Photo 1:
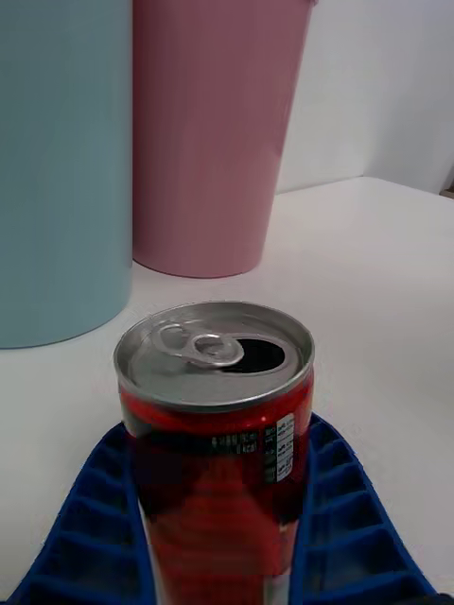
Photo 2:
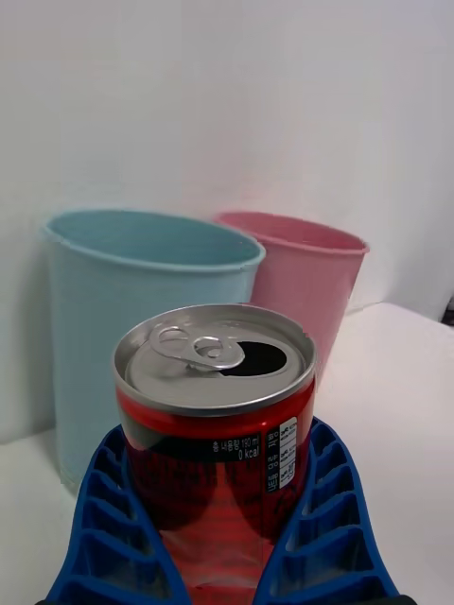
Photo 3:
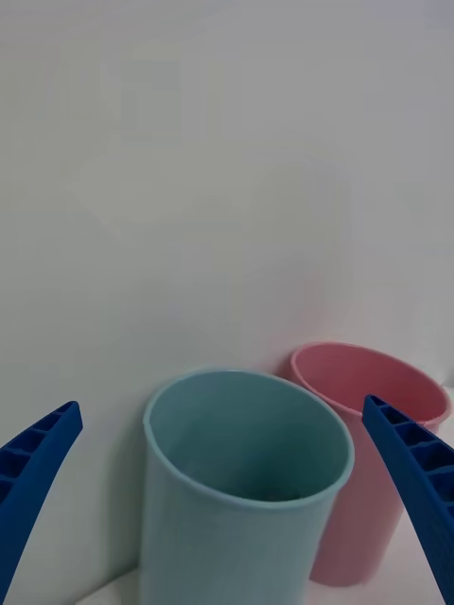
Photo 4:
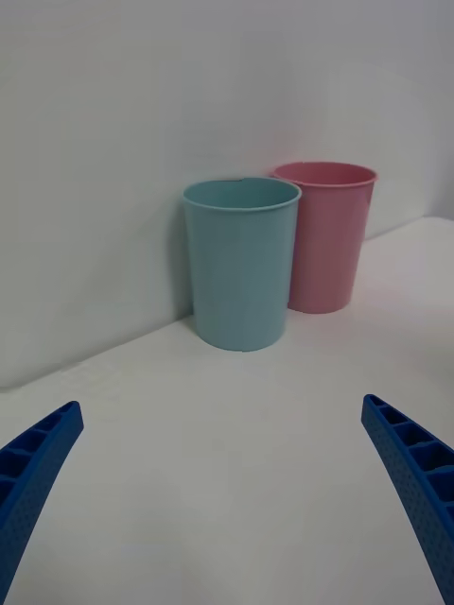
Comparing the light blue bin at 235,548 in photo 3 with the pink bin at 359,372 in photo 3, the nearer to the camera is the light blue bin.
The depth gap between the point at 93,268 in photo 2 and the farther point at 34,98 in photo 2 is 4.4 centimetres.
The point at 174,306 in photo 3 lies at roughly 31.6 centimetres from the camera.
